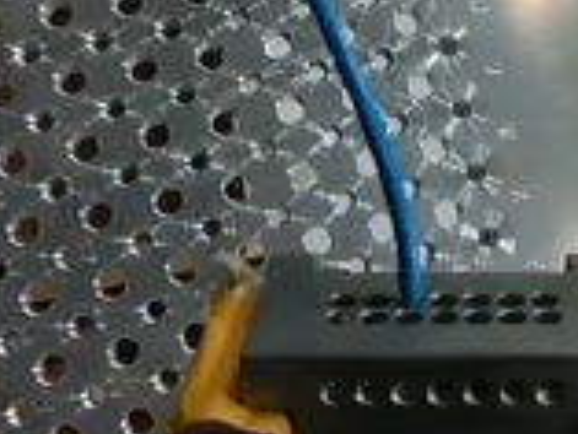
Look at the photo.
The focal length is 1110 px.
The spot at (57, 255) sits 33 cm from the camera.
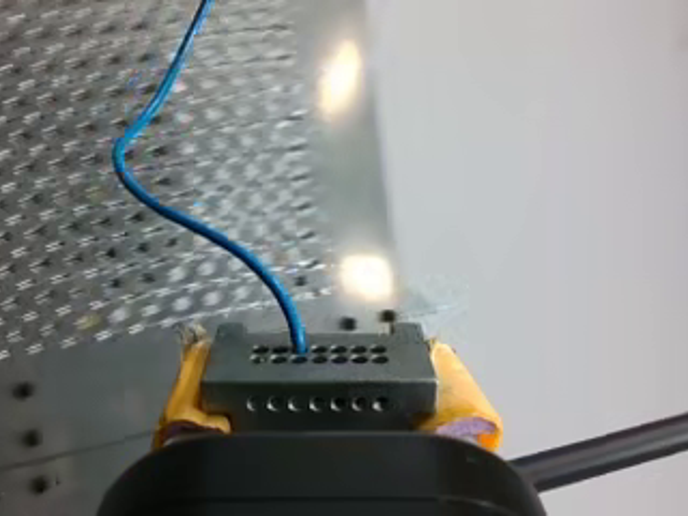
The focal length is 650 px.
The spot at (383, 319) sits 46 cm from the camera.
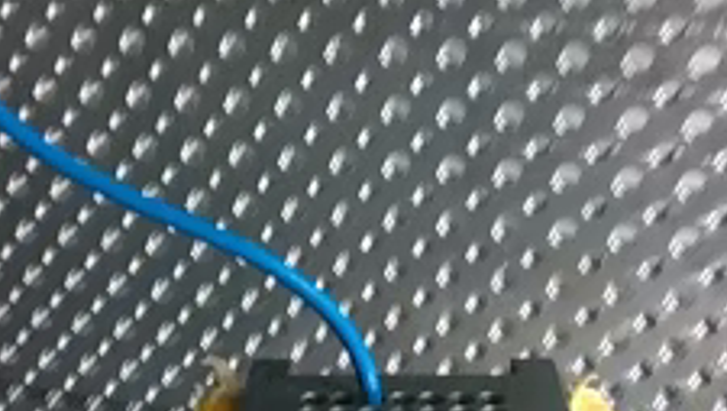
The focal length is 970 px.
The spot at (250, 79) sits 35 cm from the camera.
